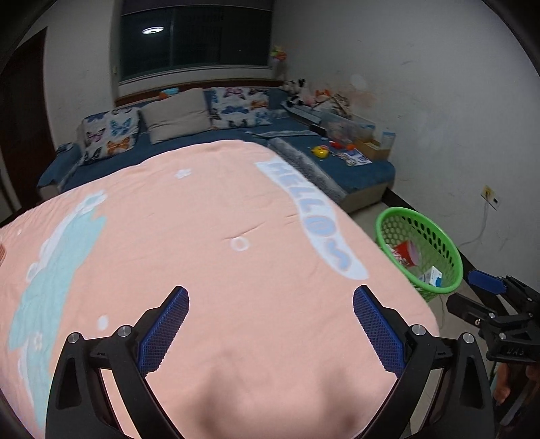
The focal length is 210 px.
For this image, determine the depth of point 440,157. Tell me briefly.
From the viewpoint of this photo, point 440,157 is 106.9 centimetres away.
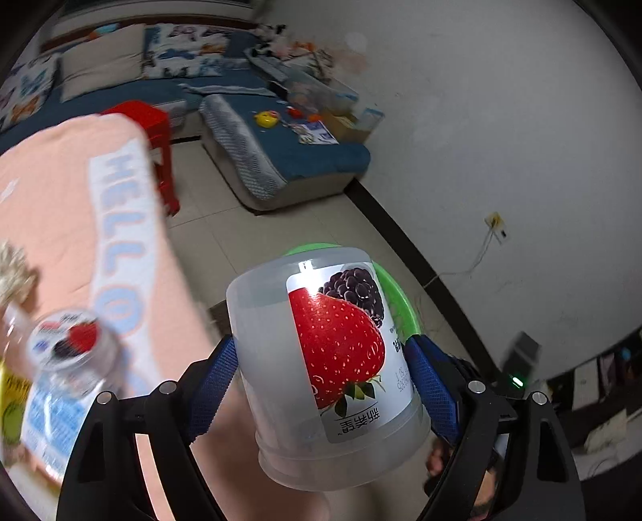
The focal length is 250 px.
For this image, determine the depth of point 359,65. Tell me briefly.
From the viewpoint of this photo, point 359,65 is 116.3 centimetres away.
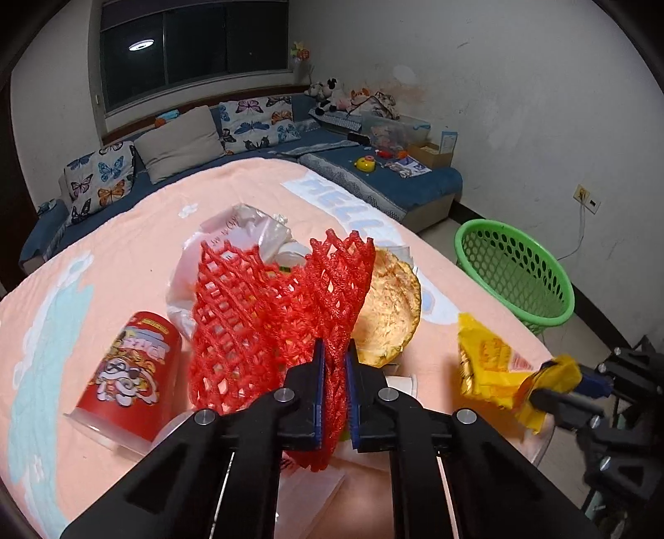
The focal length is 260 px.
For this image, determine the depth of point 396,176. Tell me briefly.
From the viewpoint of this photo, point 396,176 is 127.1 centimetres away.
